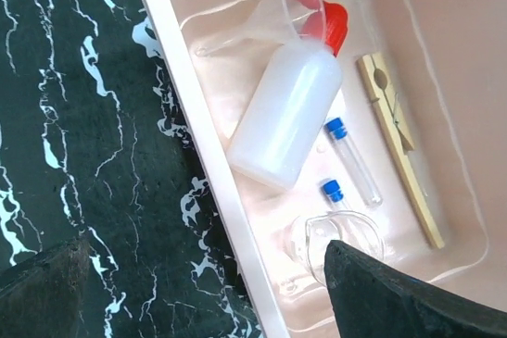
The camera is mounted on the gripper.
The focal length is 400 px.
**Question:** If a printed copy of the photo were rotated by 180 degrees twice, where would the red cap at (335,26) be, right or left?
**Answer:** Right.

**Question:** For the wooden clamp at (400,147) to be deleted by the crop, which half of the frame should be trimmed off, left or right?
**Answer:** Right.

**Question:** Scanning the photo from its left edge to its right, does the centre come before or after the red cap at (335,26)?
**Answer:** Before.

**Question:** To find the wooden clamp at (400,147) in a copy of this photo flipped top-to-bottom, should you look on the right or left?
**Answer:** Right.

